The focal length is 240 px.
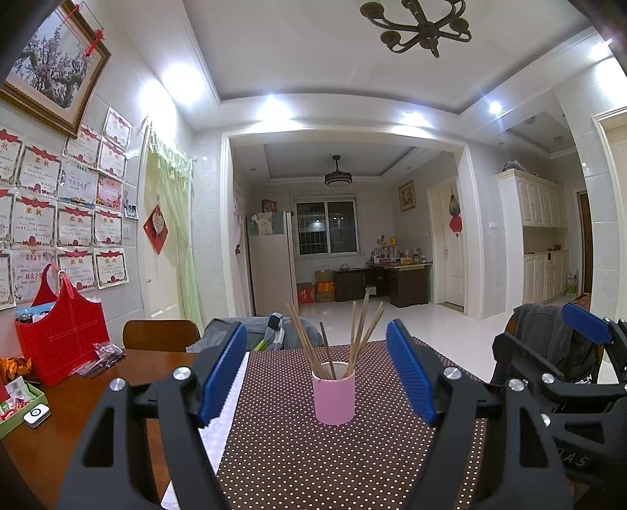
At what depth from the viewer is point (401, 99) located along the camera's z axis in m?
2.055

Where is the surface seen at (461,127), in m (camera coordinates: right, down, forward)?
(1.855, -1.703, 2.307)

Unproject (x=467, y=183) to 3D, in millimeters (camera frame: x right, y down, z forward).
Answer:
(2039, -1046, 2660)

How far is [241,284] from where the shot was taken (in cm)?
303.1

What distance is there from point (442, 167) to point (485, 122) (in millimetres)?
1153

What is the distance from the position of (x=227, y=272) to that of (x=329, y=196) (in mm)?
3309

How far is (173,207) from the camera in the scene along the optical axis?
183.6 centimetres

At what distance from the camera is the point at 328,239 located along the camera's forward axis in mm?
5066

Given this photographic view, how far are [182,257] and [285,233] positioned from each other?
194.1 cm

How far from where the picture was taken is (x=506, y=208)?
252.4 cm

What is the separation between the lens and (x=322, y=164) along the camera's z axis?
4150mm

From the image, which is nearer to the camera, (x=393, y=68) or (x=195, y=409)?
(x=195, y=409)

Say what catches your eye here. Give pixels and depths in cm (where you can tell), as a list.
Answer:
- pink cup (333,396): 37.5 cm
- dotted brown mat (313,462): 28.8 cm
- red bag (63,334)
- small packet (104,355)
- desk (140,367): 59.1 cm
- chair (160,334): 89.2 cm

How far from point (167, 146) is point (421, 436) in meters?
2.277

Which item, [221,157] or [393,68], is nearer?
[393,68]

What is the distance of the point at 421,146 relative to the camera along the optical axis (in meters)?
2.751

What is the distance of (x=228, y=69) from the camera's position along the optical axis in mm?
1465

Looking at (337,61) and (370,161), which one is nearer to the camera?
(337,61)
